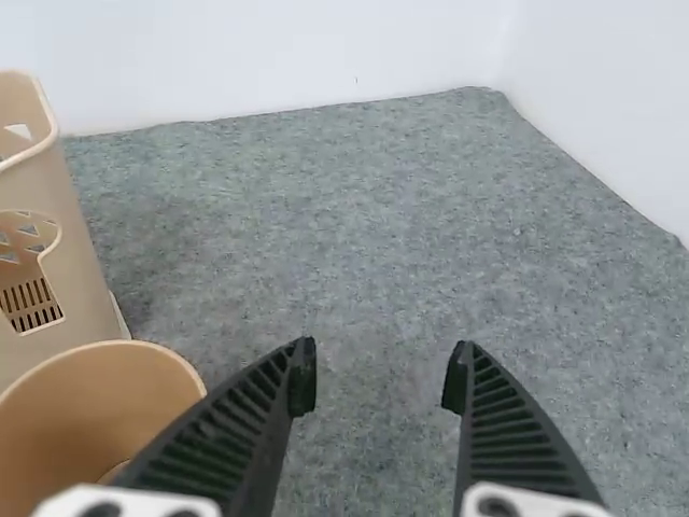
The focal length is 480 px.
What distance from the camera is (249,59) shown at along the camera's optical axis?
0.49 meters

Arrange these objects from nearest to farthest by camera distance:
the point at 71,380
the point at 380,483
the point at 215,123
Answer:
the point at 71,380 → the point at 380,483 → the point at 215,123

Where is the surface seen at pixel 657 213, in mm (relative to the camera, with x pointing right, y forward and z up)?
(299, 483, 45)

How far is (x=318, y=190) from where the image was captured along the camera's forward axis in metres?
0.45

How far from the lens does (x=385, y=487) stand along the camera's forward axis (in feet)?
0.90

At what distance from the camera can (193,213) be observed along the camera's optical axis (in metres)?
0.41

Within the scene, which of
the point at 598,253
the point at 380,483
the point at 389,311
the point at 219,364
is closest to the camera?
the point at 380,483

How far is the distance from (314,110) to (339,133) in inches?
1.98

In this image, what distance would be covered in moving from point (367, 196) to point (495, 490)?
39.1 centimetres

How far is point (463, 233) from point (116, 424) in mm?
312

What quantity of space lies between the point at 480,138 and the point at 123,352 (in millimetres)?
462

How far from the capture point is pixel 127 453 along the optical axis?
236mm

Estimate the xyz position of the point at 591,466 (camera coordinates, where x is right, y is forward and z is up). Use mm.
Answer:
(145, 299, -127)

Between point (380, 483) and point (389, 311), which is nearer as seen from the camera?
point (380, 483)

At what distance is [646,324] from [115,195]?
0.45 meters

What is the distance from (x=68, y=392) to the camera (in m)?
0.19

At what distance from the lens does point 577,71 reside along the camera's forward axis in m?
0.53

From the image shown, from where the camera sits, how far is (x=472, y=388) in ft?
0.35

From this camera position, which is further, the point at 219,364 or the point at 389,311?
the point at 389,311

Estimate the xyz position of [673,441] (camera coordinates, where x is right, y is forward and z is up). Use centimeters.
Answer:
(20.8, 31.7, -11.9)

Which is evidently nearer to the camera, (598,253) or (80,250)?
(80,250)

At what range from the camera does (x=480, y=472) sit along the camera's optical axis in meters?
0.08

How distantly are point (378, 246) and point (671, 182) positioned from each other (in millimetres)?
293
